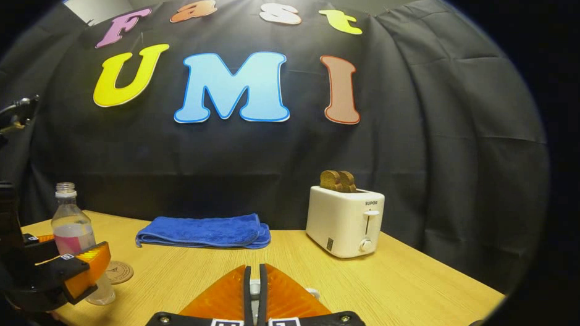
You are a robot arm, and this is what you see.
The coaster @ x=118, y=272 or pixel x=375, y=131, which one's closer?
The coaster @ x=118, y=272.
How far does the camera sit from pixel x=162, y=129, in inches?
About 20.1 inches.
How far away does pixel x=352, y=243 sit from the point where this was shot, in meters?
About 0.379 meters.
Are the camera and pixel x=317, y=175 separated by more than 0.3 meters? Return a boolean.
True
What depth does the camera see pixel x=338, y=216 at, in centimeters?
About 40.6 centimeters.
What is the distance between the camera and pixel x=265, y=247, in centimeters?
About 44.5 centimeters.
